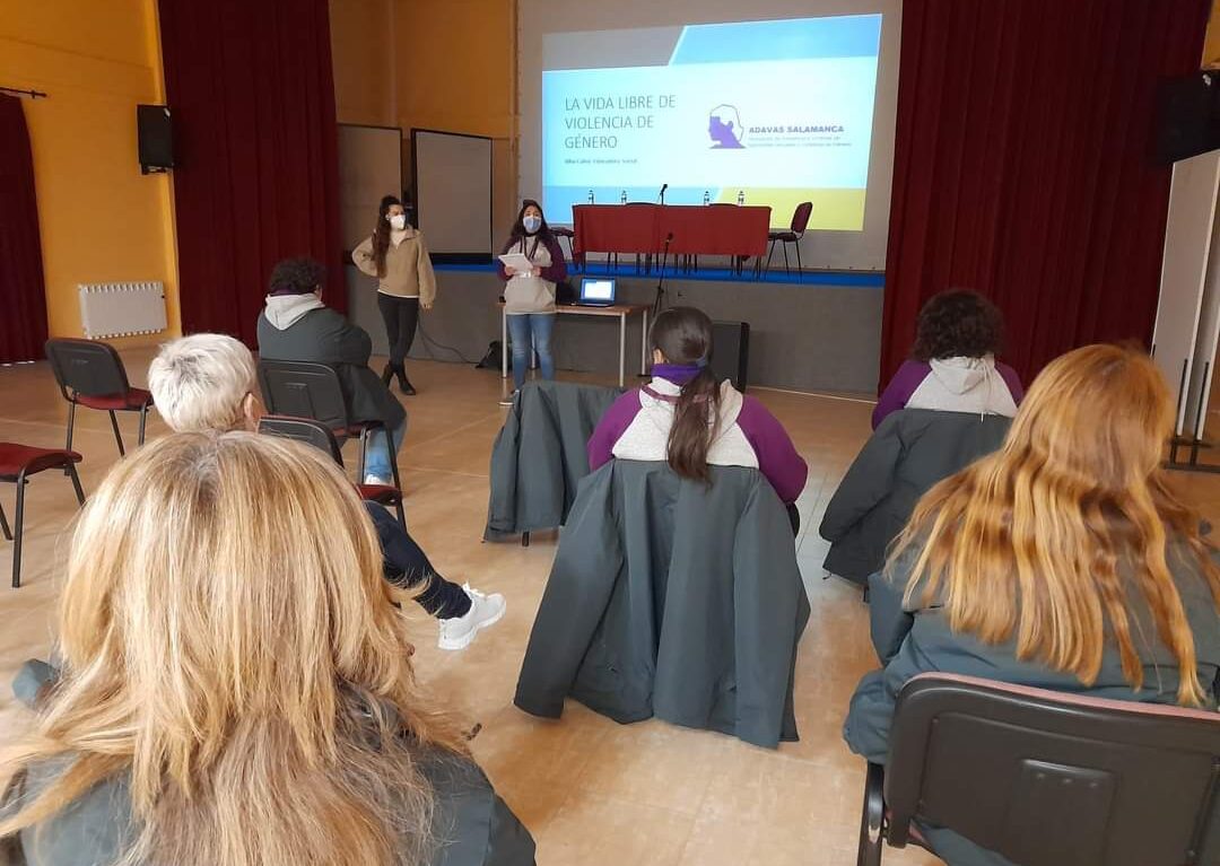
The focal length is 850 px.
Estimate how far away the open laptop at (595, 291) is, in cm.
698.0
